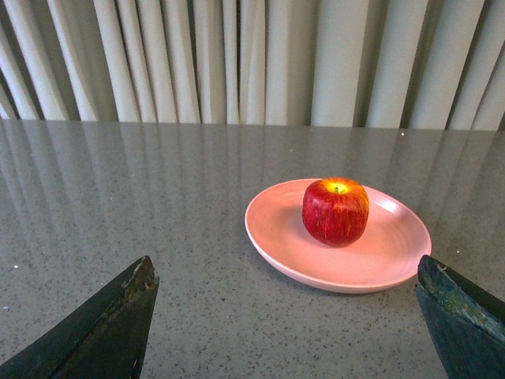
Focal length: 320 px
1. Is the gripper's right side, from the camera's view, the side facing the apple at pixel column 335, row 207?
yes
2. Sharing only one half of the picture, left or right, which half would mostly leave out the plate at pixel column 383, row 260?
left
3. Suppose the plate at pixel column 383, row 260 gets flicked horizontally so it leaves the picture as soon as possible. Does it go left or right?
right
